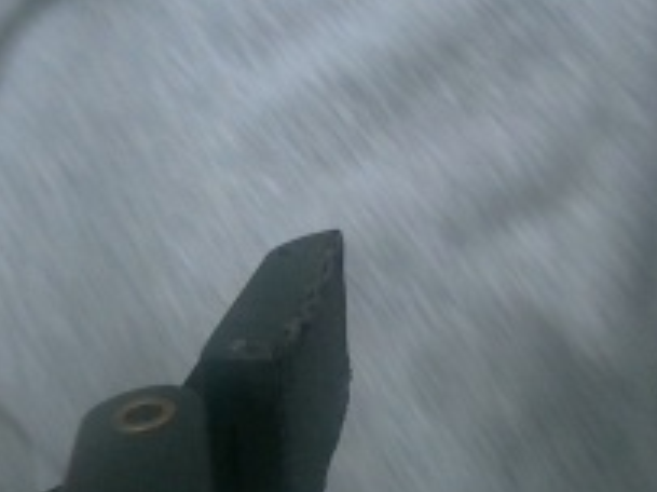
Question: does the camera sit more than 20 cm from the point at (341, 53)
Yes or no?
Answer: No.

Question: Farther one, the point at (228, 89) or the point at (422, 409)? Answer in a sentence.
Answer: Looking at the point at (228, 89) and the point at (422, 409), the one further back is the point at (228, 89).

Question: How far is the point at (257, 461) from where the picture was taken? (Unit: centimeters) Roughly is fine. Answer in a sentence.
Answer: The camera is separated from the point at (257, 461) by 7 cm.

